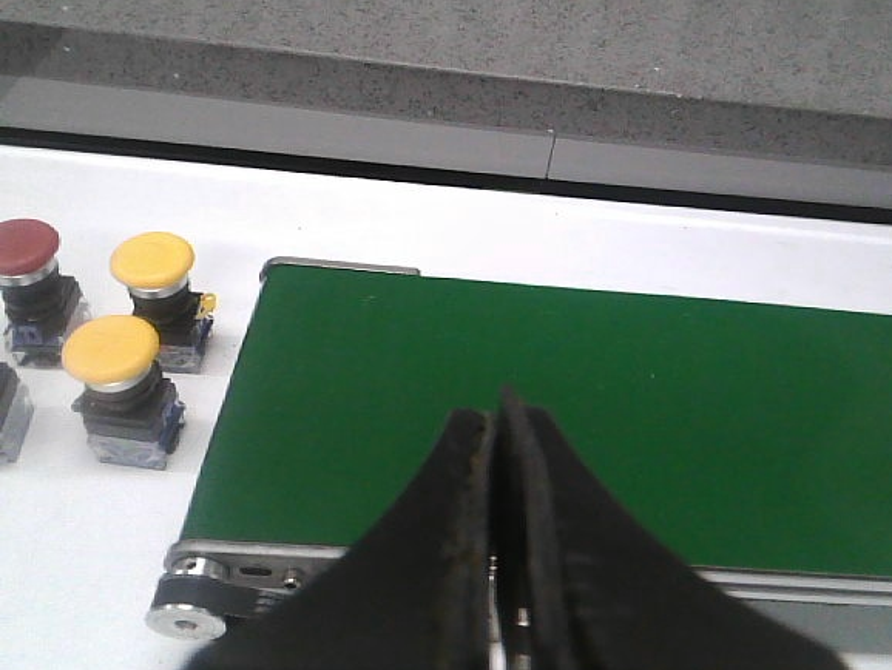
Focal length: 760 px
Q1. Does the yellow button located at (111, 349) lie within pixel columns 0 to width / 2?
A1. yes

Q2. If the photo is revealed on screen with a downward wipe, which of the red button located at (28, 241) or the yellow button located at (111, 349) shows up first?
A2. the red button

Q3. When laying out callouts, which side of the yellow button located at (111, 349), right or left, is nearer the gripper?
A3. right

